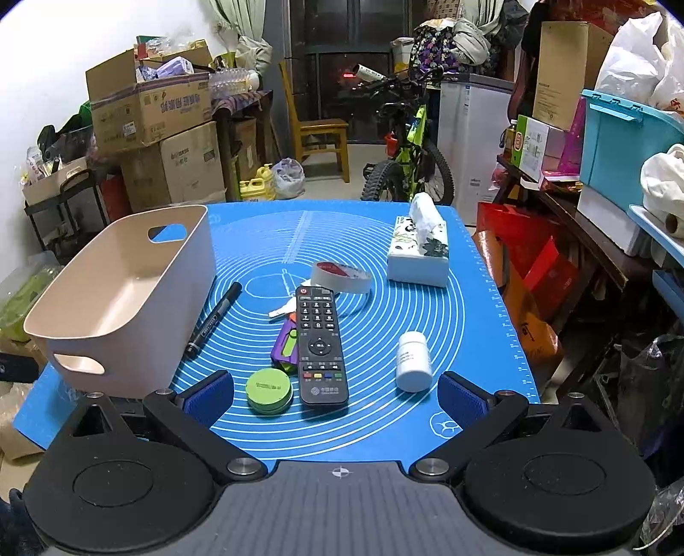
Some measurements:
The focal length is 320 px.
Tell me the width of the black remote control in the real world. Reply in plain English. The span of the black remote control from edge to edge is 1.9 inches.
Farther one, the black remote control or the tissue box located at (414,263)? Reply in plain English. Between the black remote control and the tissue box located at (414,263), the greater distance from the camera belongs to the tissue box.
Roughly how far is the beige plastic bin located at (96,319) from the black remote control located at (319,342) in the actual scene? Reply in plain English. The actual distance between the beige plastic bin located at (96,319) and the black remote control located at (319,342) is close to 14.8 inches.
